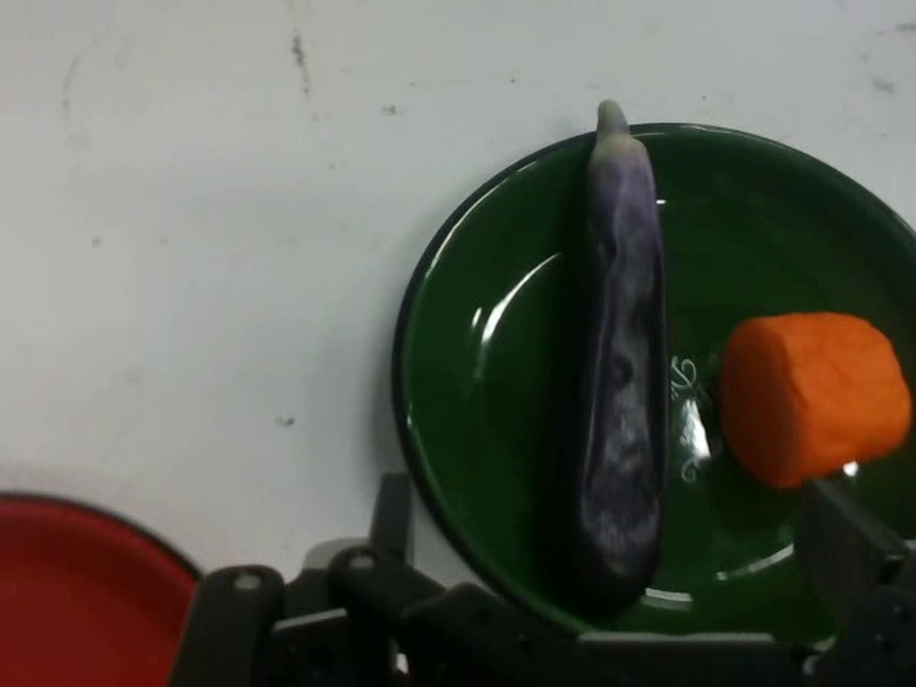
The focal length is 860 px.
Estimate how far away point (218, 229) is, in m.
0.39
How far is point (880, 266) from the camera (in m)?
0.36
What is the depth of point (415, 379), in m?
0.33
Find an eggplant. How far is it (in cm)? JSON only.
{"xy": [623, 372], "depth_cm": 31.3}
